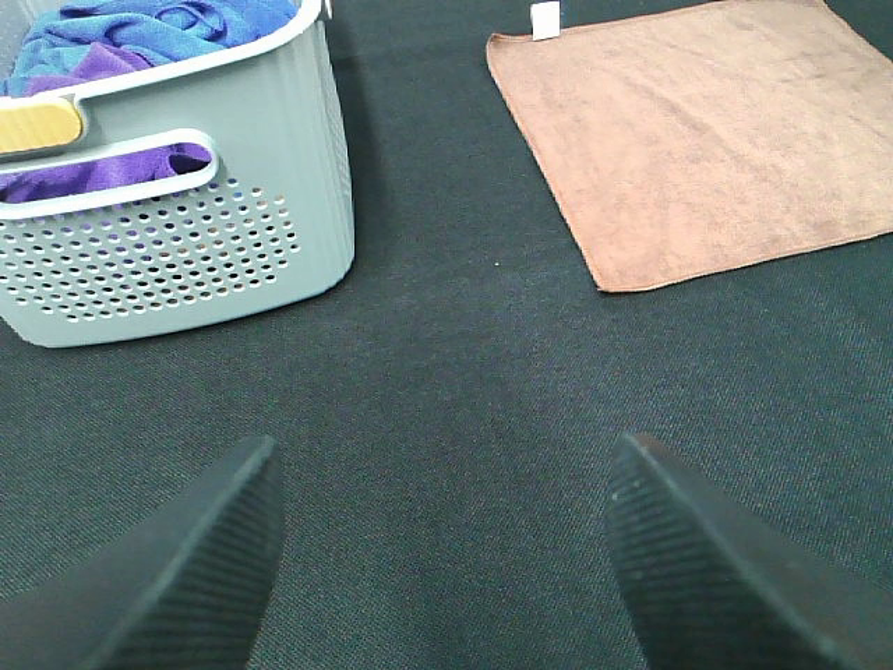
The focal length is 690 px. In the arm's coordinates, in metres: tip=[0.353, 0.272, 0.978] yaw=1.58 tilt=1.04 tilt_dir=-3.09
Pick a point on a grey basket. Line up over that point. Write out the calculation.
Grey basket: at (249, 240)
Going straight down, the gripper lands: below the image
Gap right in the image ≈ -0.123 m
Gap up in the image ≈ 0.235 m
Image right, in the arm's axes = (cos(yaw), sin(yaw)) = (cos(1.58), sin(1.58)) = (-0.009, 1.000)
Image up, in the arm's axes = (-sin(yaw), cos(yaw)) = (-1.000, -0.009)
Move = gap right * image right + gap up * image up = -0.123 * (-0.009, 1.000) + 0.235 * (-1.000, -0.009) = (-0.234, -0.125) m
New position = tip + move = (0.353, 0.272) + (-0.234, -0.125) = (0.119, 0.147) m
Distance to move = sqrt((-0.234)^2 + (-0.125)^2) = 0.265 m
Lined up before the move (within 0.02 m)? 0.265 >= 0.02, so no
